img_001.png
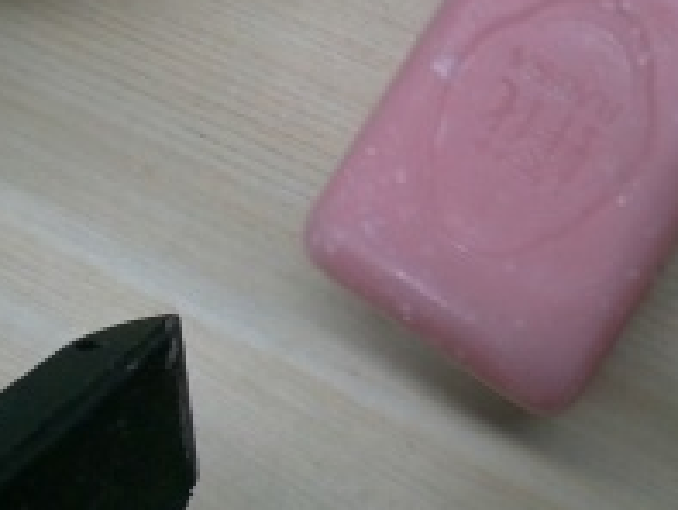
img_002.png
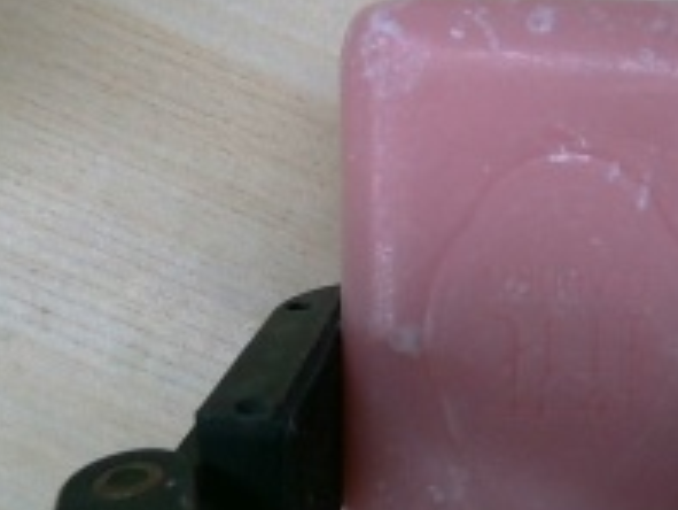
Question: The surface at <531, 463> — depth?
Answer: around 7.5cm

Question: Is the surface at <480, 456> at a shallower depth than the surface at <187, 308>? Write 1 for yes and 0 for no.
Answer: 1

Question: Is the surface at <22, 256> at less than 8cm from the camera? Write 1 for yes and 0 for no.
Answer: 0

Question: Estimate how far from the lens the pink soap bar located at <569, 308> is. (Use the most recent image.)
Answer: around 7.2cm

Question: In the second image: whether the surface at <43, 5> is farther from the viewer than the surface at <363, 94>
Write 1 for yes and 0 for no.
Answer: 1

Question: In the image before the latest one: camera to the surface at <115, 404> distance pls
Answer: around 7.9cm

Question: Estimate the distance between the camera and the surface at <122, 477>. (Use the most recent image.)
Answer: around 7.2cm

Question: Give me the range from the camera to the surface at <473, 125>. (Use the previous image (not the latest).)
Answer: around 11.4cm

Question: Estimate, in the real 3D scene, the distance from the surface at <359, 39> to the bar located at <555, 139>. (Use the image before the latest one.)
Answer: around 5.7cm

